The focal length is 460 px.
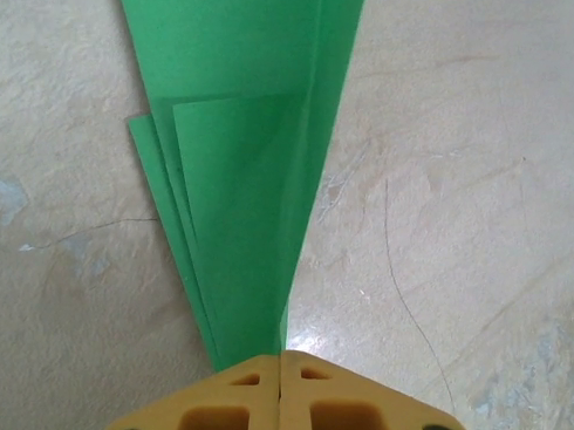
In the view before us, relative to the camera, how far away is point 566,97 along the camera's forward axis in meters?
0.205

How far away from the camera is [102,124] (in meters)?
0.103

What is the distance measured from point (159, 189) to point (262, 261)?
3.3cm

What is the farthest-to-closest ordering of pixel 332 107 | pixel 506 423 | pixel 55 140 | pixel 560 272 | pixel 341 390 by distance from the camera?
pixel 560 272, pixel 506 423, pixel 332 107, pixel 55 140, pixel 341 390

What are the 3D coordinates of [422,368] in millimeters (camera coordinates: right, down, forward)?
(43, 49, 148)

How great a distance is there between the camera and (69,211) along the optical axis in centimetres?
9.9

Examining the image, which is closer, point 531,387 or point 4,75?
point 4,75

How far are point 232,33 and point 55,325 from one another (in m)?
0.085

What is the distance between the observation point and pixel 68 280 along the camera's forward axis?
98 millimetres

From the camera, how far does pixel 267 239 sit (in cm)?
12.2

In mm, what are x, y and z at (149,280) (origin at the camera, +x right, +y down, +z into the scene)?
(-32, 15, 106)

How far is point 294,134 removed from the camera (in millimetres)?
131

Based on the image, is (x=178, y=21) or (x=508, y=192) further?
(x=508, y=192)

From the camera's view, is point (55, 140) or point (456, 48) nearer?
point (55, 140)

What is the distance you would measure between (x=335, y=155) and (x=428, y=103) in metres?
0.046

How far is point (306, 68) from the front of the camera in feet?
0.442

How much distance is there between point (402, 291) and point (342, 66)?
0.073m

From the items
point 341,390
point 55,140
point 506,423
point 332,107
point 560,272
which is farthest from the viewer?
point 560,272

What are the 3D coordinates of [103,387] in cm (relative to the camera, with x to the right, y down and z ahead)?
(-4.0, 3.8, 10.0)

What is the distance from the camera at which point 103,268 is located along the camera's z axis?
0.101m

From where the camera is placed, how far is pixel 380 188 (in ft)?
0.475

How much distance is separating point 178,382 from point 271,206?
0.050 metres
